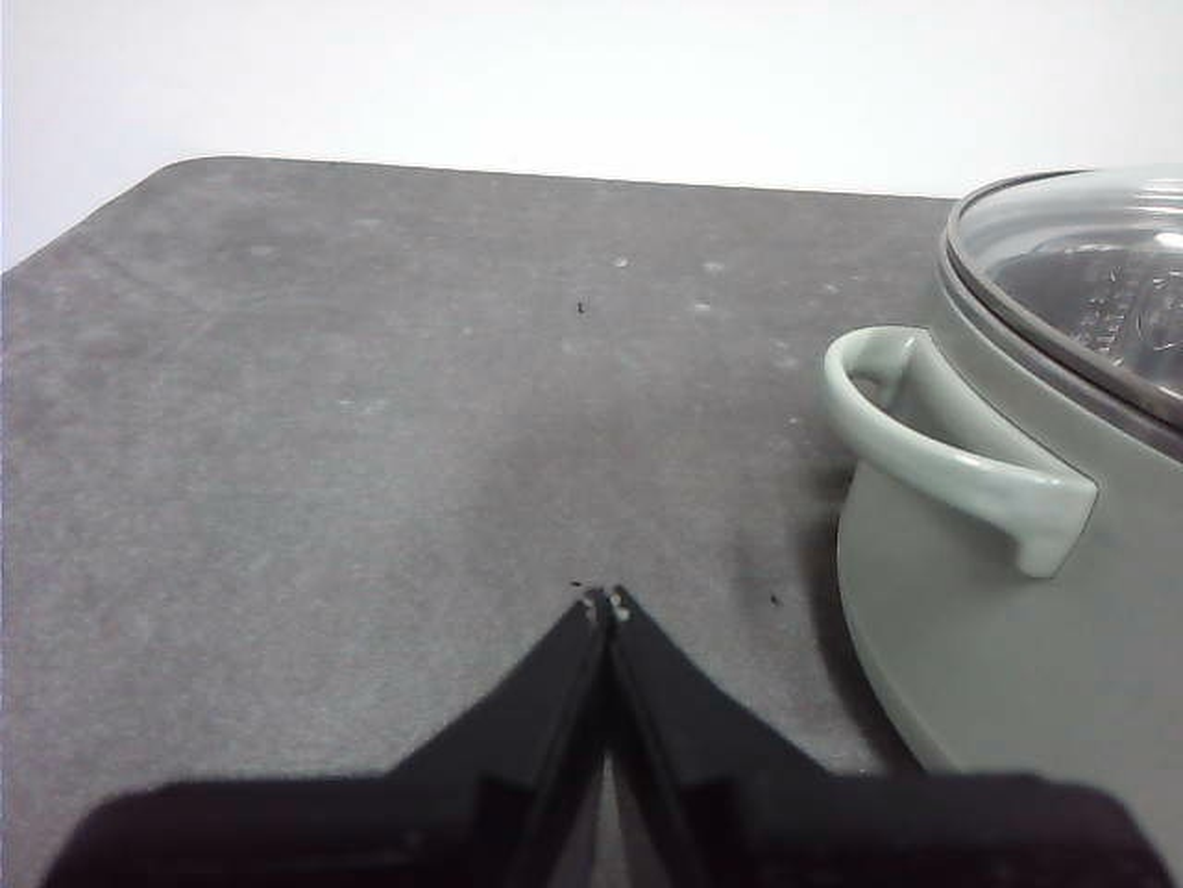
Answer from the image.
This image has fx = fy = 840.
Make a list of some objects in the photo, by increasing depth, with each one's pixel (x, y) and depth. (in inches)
1. gray slow cooker: [1012, 537]; 6.9 in
2. clear glass lid: [1087, 267]; 11.3 in

